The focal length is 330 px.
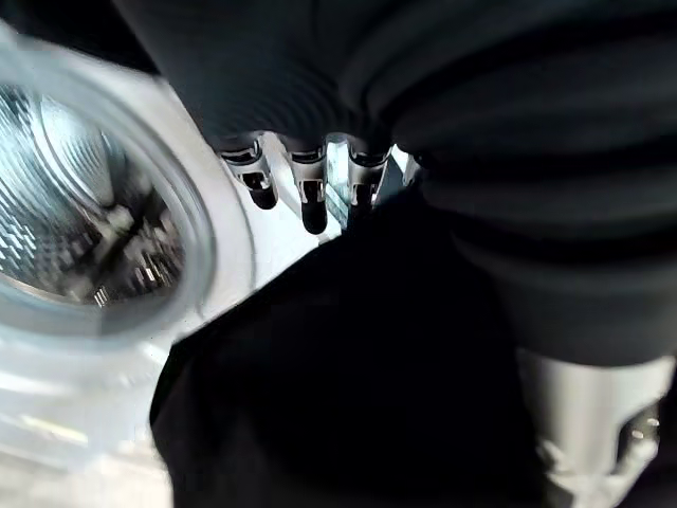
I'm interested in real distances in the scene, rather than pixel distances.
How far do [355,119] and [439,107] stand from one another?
29 mm

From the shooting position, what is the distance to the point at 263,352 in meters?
0.107

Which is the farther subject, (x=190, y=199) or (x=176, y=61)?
(x=190, y=199)

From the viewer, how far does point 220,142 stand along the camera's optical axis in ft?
0.343

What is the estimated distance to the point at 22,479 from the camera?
1.511 feet

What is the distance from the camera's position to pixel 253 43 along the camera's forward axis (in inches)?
2.57

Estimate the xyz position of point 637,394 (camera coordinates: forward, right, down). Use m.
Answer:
(0.067, 0.059, 0.025)

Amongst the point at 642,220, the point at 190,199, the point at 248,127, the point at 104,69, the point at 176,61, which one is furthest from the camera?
the point at 190,199

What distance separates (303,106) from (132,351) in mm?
454

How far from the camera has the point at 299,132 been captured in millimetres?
92

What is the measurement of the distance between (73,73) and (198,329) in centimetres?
26.9

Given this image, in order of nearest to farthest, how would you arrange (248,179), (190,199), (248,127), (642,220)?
(642,220) → (248,127) → (248,179) → (190,199)

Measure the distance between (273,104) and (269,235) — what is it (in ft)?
0.944

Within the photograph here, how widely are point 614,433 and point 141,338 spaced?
1.543 ft

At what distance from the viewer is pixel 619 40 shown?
0.145ft

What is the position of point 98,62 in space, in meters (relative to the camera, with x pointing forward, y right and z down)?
(0.255, -0.189, -0.161)

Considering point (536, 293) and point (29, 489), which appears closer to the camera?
point (536, 293)

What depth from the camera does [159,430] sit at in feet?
0.400

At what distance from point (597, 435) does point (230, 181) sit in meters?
0.322

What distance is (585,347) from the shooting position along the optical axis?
6.5 cm

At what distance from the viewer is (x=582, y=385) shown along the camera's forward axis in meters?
0.071

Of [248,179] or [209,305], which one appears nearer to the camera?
[248,179]

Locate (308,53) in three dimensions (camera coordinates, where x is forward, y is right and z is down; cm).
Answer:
(6.5, -0.7, -4.3)
